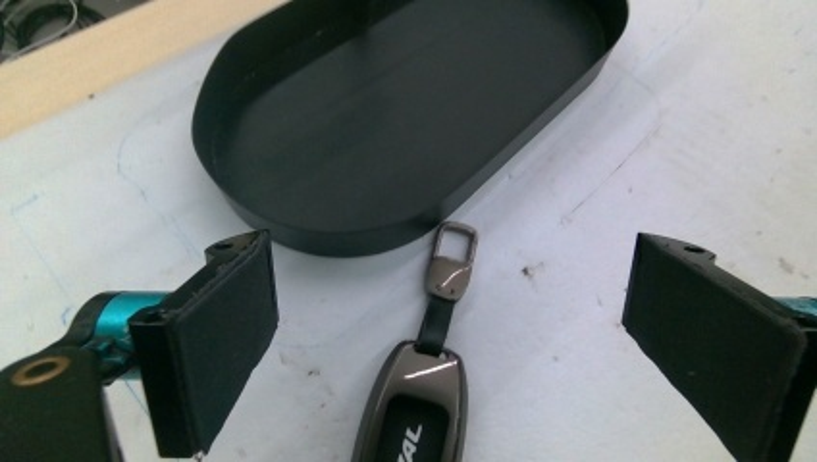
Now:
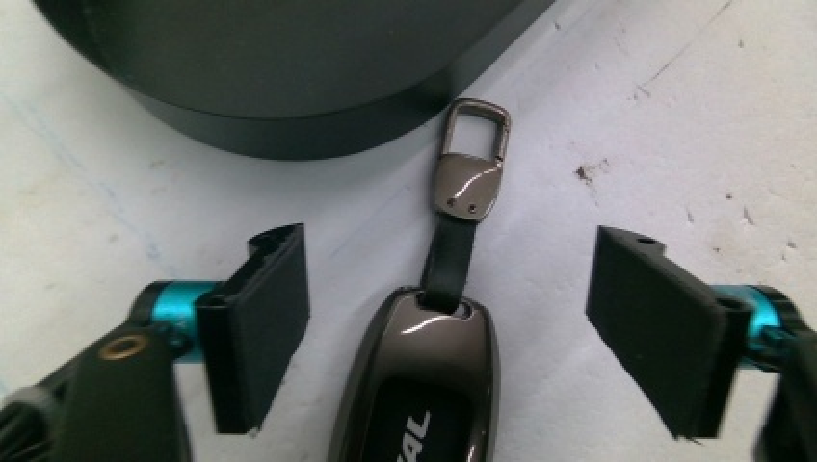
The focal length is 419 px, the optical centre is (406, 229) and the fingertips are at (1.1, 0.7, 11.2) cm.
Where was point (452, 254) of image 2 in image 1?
[438, 320]
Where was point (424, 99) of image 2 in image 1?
[422, 222]
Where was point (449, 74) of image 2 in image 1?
[439, 207]
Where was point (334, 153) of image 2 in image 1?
[361, 252]
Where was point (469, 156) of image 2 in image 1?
[451, 259]
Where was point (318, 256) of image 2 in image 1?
[349, 323]
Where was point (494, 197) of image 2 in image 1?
[466, 285]
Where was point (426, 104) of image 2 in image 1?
[423, 225]
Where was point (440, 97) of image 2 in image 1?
[432, 220]
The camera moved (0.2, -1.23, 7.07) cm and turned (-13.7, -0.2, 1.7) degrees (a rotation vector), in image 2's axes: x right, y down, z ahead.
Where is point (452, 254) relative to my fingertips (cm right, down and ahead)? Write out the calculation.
Same point in image 1: (438, 320)
Lens distortion: small
Without the rotation = (438, 320) rotated by (13.7, 0.2, -1.7) degrees = (440, 217)
Parallax in y = 217 − 254 = -37 px
Pixels from centre = 217 − 229 = -12 px
Depth = (focal length × move down − pixels from centre × move ahead) ÷ parallax = (419 × (-1.23) − (-12) × 7.07) ÷ (-37) = (-515.37 − (-84.84)) ÷ (-37) = -430.53 ÷ (-37) = 11.6 cm
Right of the camera = (x − centre x) × depth ÷ focal length = (452 − 406) × 11.6 ÷ 419 = 1.3 cm
Down from the camera = (y − centre y) × depth ÷ focal length = (254 − 229) × 11.6 ÷ 419 = 0.7 cm
Offset = (right, down, depth) − fingertips = (1.3, 0.7, 11.6) − (1.1, 0.7, 11.2) = (0.2, 0.0, 0.4) cm
If I closed now, would that point be between the fingertips? yes
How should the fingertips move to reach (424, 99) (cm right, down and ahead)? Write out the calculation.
Same point in image 1: (422, 222)
Lens distortion: small
Without the rotation = (422, 222) rotated by (13.7, 0.2, -1.7) degrees = (422, 119)
Parallax in y = 119 − 99 = 20 px
Pixels from centre = 119 − 229 = -110 px
Depth = (focal length × move down − pixels from centre × move ahead) ÷ parallax = (419 × (-1.23) − (-110) × 7.07) ÷ 20 = (-515.37 − (-777.7)) ÷ 20 = 262.33 ÷ 20 = 13.1 cm
Right of the camera = (x − centre x) × depth ÷ focal length = (424 − 406) × 13.1 ÷ 419 = 0.6 cm
Down from the camera = (y − centre y) × depth ÷ focal length = (99 − 229) × 13.1 ÷ 419 = -4.1 cm
Offset = (right, down, depth) − fingertips = (0.6, -4.1, 13.1) − (1.1, 0.7, 11.2) = (-0.5, -4.8, 1.9) cm
If I closed now, would that point be between the fingertips? no
